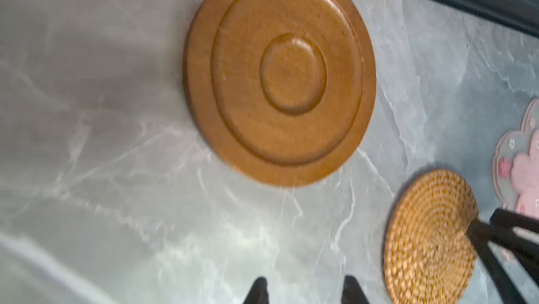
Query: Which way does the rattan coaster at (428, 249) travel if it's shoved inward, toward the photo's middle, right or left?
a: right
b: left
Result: b: left
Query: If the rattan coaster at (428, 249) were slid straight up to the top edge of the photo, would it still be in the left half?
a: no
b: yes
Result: a: no
